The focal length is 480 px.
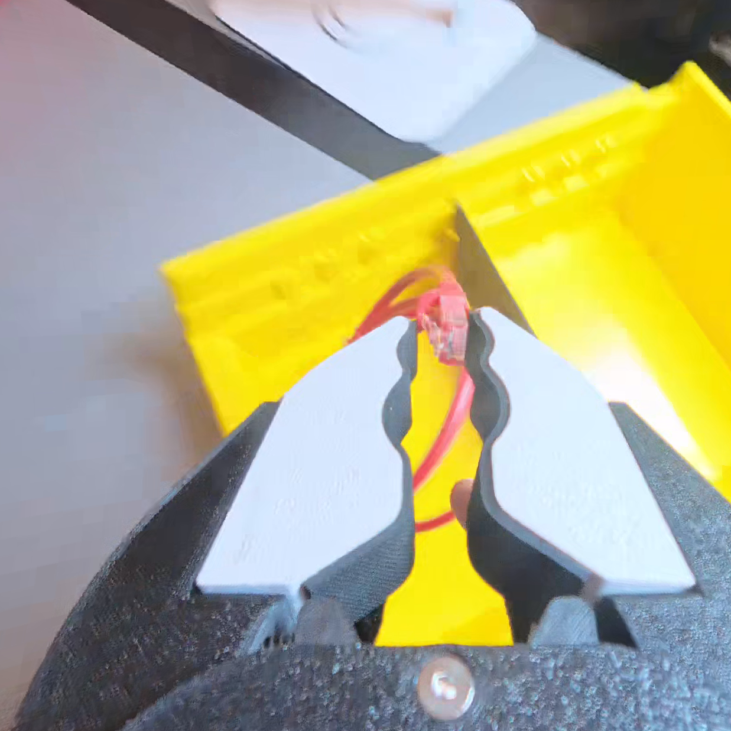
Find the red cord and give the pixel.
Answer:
(441, 324)

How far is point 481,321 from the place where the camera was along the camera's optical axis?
0.380 feet

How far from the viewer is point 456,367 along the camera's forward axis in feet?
0.939

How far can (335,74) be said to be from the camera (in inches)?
14.50

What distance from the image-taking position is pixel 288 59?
14.86 inches

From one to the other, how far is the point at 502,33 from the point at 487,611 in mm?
419

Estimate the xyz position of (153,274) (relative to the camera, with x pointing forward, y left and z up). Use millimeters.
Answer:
(337, 130, 60)

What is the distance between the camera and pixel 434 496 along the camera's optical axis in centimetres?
26.6

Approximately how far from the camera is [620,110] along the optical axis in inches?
8.64

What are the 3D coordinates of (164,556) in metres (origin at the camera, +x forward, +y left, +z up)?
(0.073, 0.026, -0.026)

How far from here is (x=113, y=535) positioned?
289 mm

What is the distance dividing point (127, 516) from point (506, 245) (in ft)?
0.885

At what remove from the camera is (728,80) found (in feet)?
3.722
